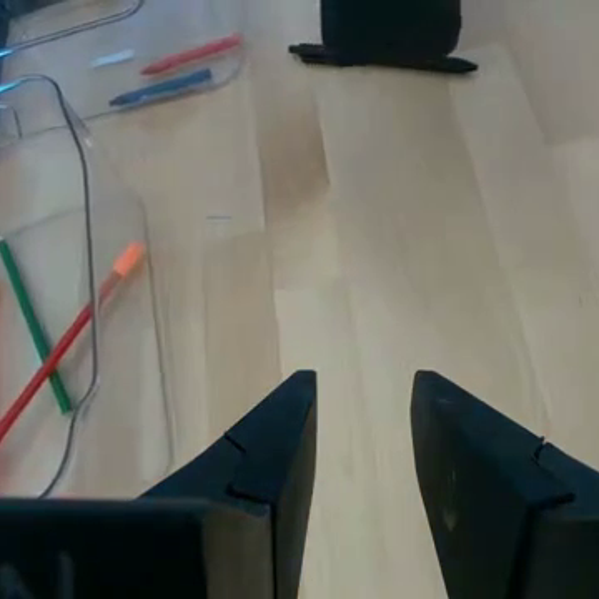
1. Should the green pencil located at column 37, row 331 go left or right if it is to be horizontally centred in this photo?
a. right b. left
a. right
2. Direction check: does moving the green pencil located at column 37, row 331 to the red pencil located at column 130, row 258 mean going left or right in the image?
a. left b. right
b. right
